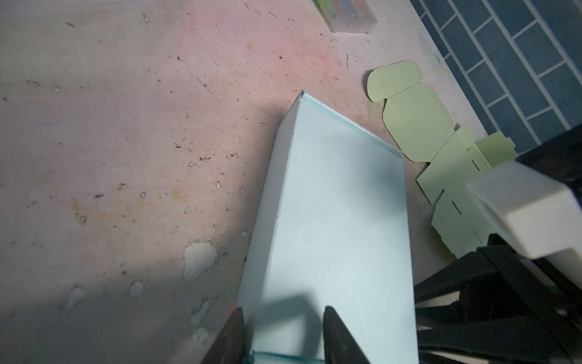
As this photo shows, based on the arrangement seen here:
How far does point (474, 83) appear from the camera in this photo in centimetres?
50.3

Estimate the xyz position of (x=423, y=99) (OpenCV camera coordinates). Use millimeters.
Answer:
(240, -159, 349)

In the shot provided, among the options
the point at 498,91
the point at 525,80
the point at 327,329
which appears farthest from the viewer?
the point at 498,91

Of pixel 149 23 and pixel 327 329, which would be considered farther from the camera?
pixel 149 23

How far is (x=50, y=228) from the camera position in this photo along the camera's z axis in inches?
3.88

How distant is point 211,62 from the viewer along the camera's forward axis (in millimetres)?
172

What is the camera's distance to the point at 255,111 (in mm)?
177

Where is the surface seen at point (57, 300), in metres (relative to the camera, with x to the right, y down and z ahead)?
(-0.103, 0.043, 0.092)

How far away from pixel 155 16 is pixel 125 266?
0.177 meters

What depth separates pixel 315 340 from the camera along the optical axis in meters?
0.094

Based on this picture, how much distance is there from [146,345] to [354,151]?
164mm

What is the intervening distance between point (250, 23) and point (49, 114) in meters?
0.184

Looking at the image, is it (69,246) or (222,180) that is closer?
(69,246)

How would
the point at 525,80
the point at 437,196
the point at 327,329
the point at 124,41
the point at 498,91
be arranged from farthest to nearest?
the point at 498,91 > the point at 525,80 > the point at 437,196 > the point at 124,41 > the point at 327,329

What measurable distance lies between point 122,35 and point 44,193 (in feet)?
0.376

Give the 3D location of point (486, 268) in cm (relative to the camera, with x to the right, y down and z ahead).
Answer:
(13.5, 4.3, 13.4)

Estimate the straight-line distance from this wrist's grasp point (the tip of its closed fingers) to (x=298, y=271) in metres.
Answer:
0.020

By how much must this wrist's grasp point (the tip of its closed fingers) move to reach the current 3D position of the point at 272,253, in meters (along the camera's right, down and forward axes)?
(-0.005, -0.026, 0.005)

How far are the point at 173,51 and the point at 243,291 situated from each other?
174 mm

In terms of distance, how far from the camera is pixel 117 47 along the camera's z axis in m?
0.141

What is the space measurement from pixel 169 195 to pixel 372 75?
0.964 feet

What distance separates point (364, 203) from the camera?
5.45 inches

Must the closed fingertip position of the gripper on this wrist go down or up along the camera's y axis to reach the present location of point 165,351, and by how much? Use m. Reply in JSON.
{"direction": "down", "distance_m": 0.021}

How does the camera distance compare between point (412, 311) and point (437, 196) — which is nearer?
point (412, 311)

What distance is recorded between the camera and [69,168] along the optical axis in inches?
4.29

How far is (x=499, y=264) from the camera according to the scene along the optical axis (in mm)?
133

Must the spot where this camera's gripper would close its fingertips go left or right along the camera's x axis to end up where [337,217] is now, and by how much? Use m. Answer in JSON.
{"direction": "right", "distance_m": 0.034}
